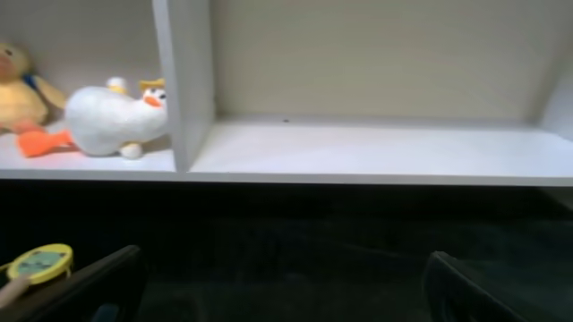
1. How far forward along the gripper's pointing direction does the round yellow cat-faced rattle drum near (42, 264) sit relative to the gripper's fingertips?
13.0cm
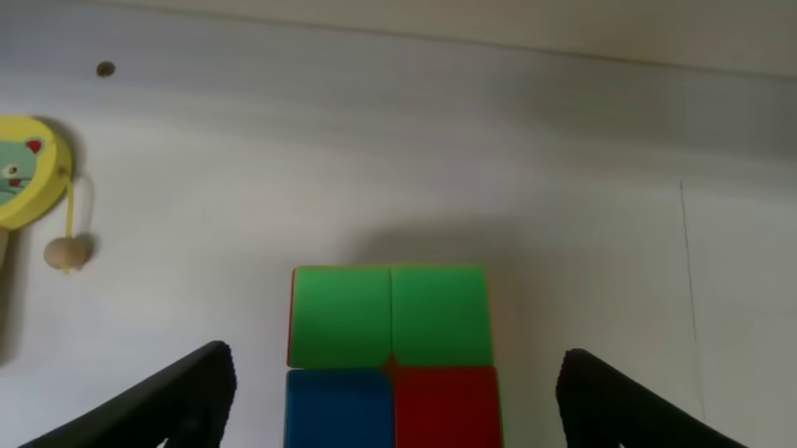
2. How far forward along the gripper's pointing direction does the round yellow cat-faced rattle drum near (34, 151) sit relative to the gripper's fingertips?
8.0cm
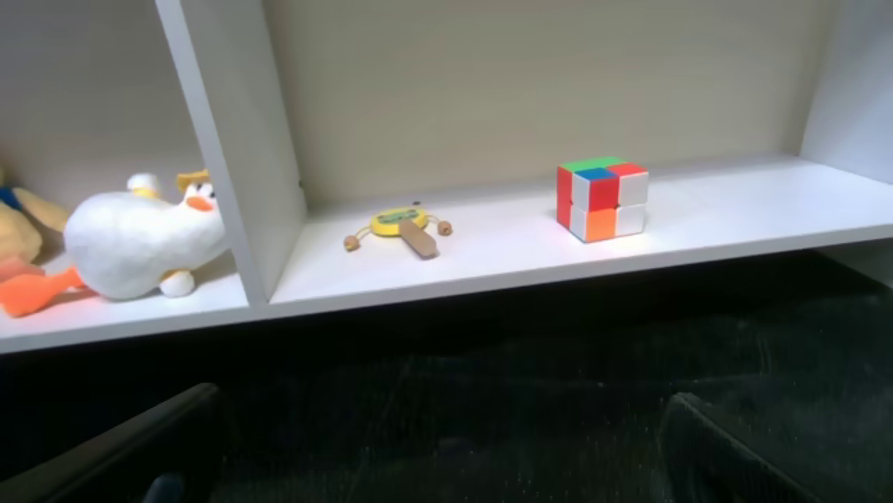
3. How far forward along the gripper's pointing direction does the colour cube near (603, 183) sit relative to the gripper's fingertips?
24.3cm
